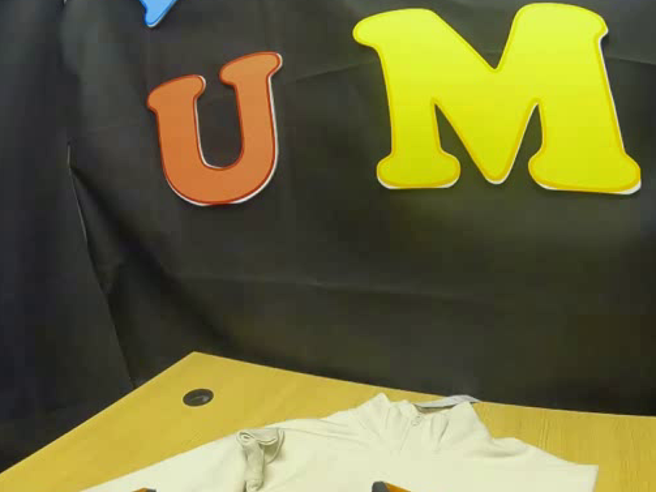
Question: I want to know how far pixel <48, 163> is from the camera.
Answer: About 856 millimetres from the camera.

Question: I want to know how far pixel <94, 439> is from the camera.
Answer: About 535 millimetres from the camera.

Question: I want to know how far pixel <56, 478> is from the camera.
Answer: About 427 millimetres from the camera.

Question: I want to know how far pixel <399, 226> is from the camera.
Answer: About 616 millimetres from the camera.

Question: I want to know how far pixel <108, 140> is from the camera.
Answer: About 847 millimetres from the camera.

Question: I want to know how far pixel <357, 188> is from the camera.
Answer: About 631 millimetres from the camera.

